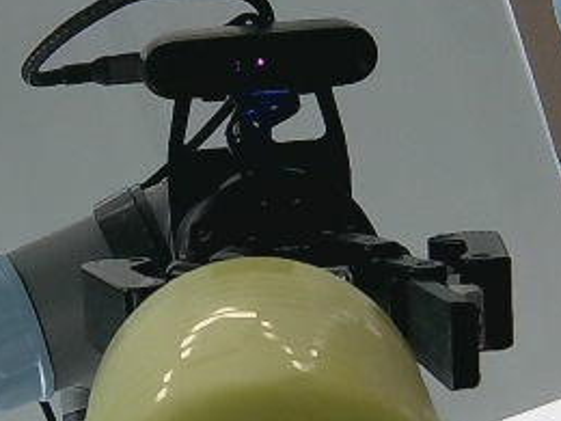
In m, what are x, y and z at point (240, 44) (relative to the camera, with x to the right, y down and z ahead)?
(-0.014, -0.058, 0.355)

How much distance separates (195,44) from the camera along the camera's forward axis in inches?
13.81

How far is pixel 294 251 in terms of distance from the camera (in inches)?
13.21

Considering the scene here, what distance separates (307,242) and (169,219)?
0.361 ft

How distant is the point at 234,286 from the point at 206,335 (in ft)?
0.077

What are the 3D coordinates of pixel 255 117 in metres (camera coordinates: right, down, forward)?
(-0.009, -0.033, 0.363)

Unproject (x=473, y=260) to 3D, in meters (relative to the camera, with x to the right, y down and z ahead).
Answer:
(0.057, 0.015, 0.305)

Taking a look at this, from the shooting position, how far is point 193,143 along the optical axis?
41.0 centimetres

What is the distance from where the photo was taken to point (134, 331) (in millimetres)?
182

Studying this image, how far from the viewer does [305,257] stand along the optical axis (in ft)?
1.100

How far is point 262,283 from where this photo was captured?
183 millimetres

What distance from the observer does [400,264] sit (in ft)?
0.958

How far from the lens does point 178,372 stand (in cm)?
15.0

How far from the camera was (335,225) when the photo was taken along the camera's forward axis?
1.139 feet
